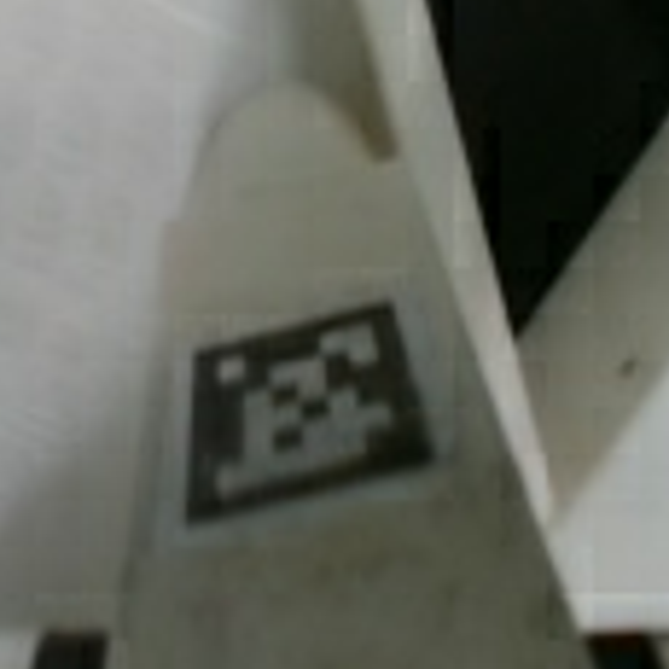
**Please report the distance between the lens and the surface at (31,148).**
12.2cm.

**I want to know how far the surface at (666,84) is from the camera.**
13.9cm.

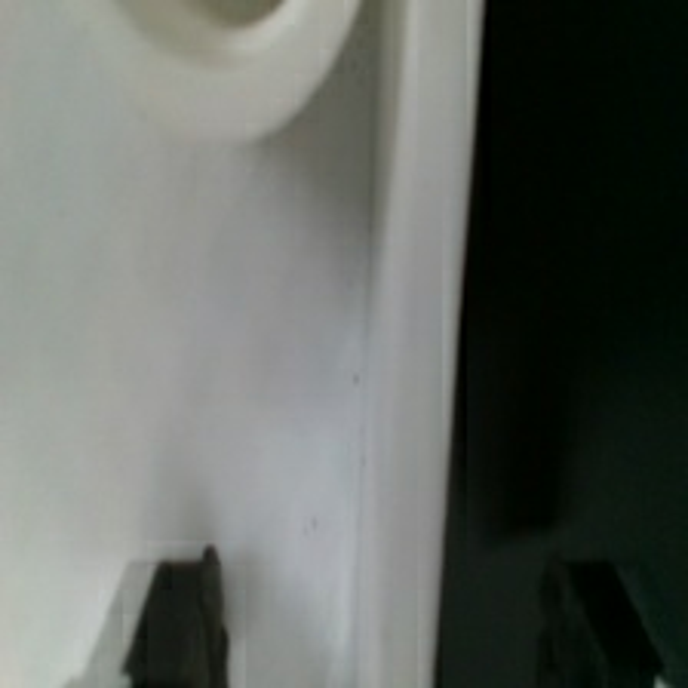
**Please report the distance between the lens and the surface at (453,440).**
8.0cm.

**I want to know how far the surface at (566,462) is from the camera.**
8.2cm.

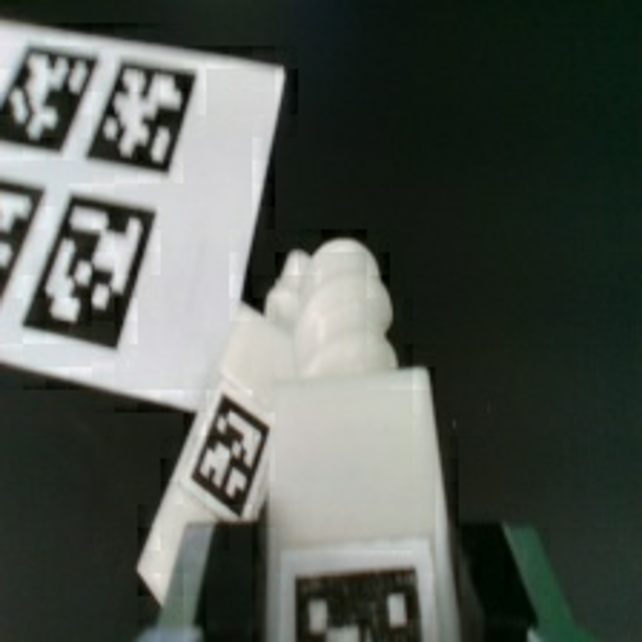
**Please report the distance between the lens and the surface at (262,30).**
27.3cm.

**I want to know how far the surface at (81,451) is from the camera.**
18.5cm.

